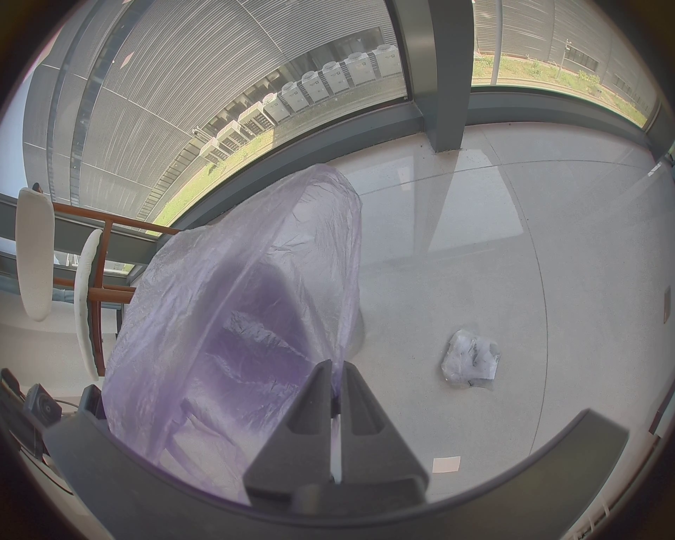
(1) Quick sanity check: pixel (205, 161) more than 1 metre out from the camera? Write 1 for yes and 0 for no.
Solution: 0
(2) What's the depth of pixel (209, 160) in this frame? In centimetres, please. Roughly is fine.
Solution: 47 centimetres
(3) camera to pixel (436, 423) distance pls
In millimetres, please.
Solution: 282 millimetres
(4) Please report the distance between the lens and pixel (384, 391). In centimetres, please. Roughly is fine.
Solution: 33 centimetres
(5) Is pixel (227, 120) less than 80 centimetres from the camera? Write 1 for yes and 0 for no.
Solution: 1
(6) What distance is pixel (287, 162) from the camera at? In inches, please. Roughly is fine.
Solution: 18 inches
